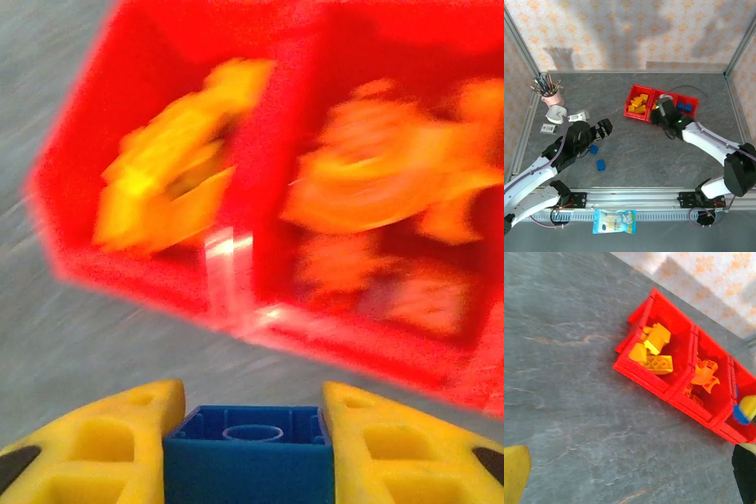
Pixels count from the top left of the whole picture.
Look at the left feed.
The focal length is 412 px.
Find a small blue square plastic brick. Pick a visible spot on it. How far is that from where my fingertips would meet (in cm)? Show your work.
Where the fingertips would meet: pixel (256, 403), depth ≈ 9.3 cm
Small blue square plastic brick: pixel (248, 454), depth ≈ 6.5 cm
Ahead = object depth - fingertip depth = 6.5 - 9.3 = -2.8 cm
Right of the fingertips ≈ -0.1 cm
Down from the fingertips ≈ -0.3 cm
Distance = √(ahead² + right² + down²) = √((-2.8)² + (-0.1)² + (-0.3)²) = 2.8 cm
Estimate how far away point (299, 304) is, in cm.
19.2
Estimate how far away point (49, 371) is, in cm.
27.0
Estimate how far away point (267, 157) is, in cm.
18.2
